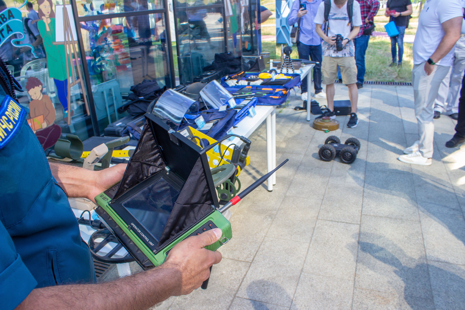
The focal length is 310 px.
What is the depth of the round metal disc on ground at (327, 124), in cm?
458.6
